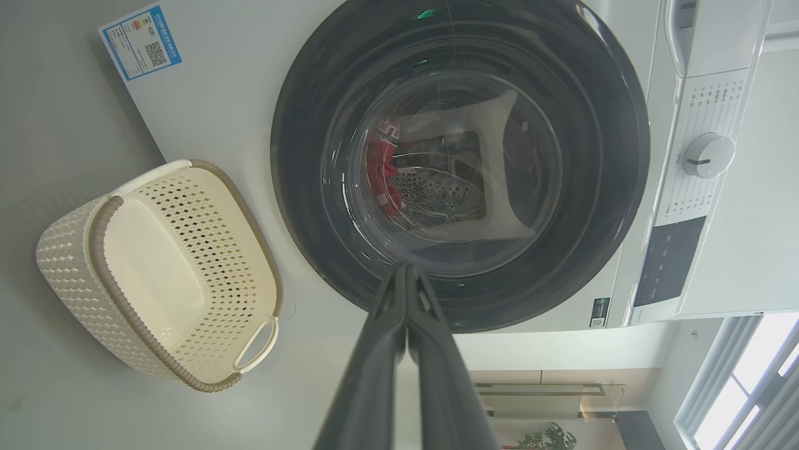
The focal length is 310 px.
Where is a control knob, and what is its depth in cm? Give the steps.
Location: (707, 156)
Endpoints: (701, 178), (715, 133)
Size in the image = sqrt((715 - 701)^2 + (178 - 133)^2) = 47 px
Physical size: about 5.3 cm
Depth = focal length * physical size / size in the image = 310 * 5.3 / 47 = 35.0 cm
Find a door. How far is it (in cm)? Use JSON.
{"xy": [299, 187], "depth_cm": 39.9}
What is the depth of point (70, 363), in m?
0.361
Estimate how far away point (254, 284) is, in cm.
49.2
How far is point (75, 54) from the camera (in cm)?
34.8
